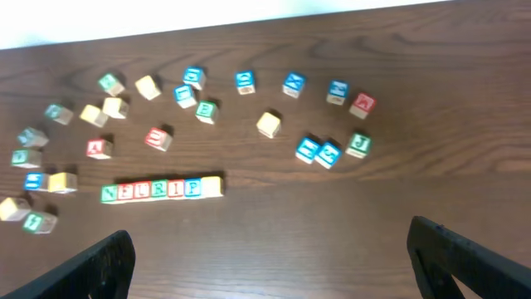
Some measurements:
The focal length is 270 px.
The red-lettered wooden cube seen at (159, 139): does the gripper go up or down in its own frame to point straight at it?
down
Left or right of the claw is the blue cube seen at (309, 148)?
right
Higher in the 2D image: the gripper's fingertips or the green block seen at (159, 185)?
the green block seen at (159, 185)
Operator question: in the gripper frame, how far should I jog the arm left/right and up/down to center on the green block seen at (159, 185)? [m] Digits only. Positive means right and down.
(-0.179, 0.178)
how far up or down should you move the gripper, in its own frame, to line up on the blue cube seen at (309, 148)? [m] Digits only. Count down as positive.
0.116
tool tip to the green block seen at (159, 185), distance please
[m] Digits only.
0.407
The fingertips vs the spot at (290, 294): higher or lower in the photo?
higher
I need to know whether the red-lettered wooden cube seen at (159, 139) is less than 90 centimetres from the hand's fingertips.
yes
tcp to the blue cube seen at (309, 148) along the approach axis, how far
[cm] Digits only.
33.9
